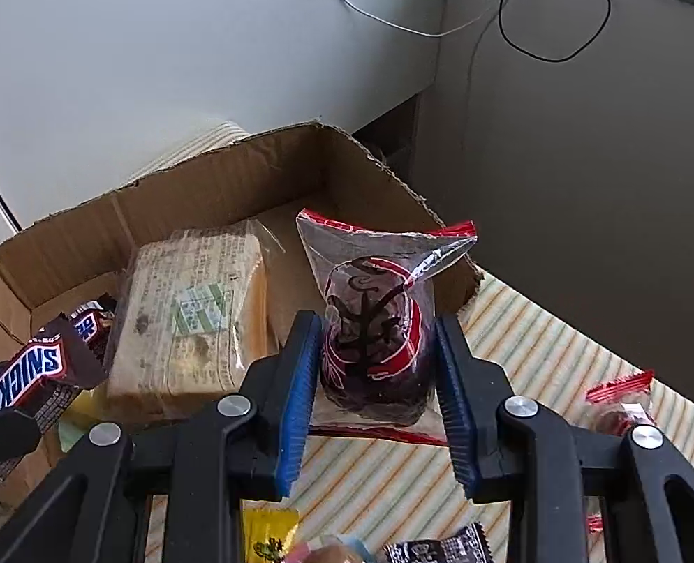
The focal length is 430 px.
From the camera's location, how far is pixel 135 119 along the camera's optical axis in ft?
1.048

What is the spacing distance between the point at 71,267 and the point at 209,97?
210 millimetres

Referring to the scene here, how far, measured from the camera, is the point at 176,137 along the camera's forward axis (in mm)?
366

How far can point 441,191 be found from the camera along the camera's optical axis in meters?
0.781

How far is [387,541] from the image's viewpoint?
182 millimetres

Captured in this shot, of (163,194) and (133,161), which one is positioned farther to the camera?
(133,161)

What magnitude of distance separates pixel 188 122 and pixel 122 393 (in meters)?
0.273

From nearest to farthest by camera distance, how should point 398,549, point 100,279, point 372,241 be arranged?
point 372,241 → point 398,549 → point 100,279

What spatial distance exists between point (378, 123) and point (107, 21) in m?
0.547

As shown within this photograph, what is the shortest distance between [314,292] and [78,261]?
0.531ft

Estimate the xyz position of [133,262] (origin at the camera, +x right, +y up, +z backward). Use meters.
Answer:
(-0.130, 0.008, -0.239)

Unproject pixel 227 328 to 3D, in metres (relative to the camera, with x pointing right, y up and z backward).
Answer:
(-0.059, -0.024, -0.207)

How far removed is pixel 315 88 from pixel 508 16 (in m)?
0.291

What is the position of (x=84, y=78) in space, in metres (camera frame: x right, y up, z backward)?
(-0.207, 0.146, -0.260)

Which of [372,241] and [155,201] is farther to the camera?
[155,201]

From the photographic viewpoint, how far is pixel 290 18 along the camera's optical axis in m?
0.373

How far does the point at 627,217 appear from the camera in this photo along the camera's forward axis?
53.2cm

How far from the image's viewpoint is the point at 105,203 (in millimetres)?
236

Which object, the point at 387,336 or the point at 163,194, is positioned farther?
the point at 163,194

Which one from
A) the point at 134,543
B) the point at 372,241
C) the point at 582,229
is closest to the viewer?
the point at 134,543

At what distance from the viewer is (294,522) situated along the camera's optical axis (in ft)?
0.614

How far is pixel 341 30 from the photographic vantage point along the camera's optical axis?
0.434 metres

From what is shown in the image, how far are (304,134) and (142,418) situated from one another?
0.201m
